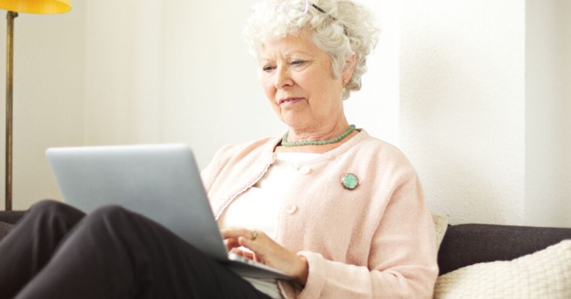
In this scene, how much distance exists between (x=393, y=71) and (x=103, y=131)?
1.55m

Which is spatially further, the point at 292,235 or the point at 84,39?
the point at 84,39

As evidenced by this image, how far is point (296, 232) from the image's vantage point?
4.39 feet

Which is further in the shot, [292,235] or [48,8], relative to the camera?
[48,8]

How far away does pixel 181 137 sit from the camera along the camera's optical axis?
251cm

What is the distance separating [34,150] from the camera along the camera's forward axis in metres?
2.69

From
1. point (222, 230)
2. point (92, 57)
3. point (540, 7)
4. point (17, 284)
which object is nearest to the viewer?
point (17, 284)

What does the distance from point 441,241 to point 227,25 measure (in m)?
1.29

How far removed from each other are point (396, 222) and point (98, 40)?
1.98 meters

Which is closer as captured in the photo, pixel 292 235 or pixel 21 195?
pixel 292 235

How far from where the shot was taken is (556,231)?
1288 mm

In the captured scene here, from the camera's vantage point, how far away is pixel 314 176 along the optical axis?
142cm

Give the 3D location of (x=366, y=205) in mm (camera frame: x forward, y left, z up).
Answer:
(1362, -187, -129)

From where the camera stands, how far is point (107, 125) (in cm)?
277

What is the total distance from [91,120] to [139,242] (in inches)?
82.6

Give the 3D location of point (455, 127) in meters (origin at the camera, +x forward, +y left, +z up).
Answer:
(1.58, -0.45, 0.06)

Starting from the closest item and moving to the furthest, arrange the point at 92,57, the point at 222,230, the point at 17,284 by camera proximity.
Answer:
1. the point at 17,284
2. the point at 222,230
3. the point at 92,57

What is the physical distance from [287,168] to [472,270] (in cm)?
51

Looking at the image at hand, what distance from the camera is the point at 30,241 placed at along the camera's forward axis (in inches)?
38.7

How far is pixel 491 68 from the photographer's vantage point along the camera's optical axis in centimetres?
151

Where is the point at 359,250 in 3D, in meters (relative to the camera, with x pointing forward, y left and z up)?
(1.33, -0.17, -0.23)

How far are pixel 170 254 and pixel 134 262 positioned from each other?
0.20ft

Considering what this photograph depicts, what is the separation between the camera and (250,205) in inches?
57.9
